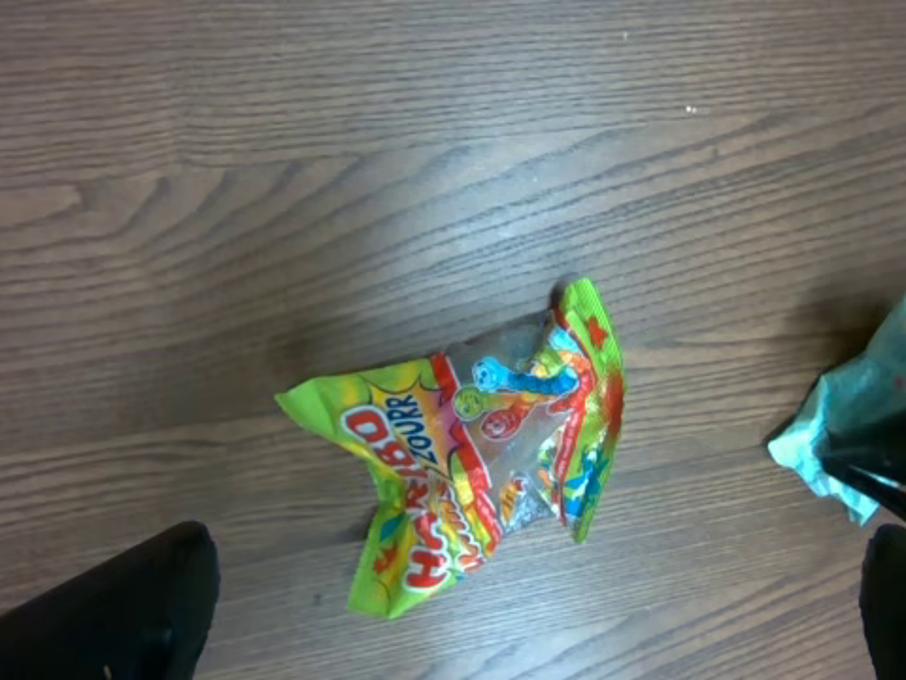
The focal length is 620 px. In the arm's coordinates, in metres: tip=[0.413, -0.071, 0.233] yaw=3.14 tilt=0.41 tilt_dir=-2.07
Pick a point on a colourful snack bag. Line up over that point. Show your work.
Colourful snack bag: at (480, 425)
Spot straight below the gripper: (444, 369)
Error right in the image: about 0.016 m
Error up in the image: about -0.025 m
Image right, in the arm's axes = (cos(yaw), sin(yaw)) = (cos(3.14), sin(3.14)) = (-1.000, 0.002)
Image up, in the arm's axes = (-sin(yaw), cos(yaw)) = (-0.002, -1.000)
Move = error right * image right + error up * image up = 0.016 * (-1.000, 0.002) + (-0.025) * (-0.002, -1.000) = (-0.016, 0.025) m
New position = tip + move = (0.413, -0.071) + (-0.016, 0.025) = (0.397, -0.046) m
Distance to move = sqrt((-0.016)^2 + 0.025^2) = 0.030 m
Lined up before moving (within 0.02 m)? 0.030 >= 0.02, so no
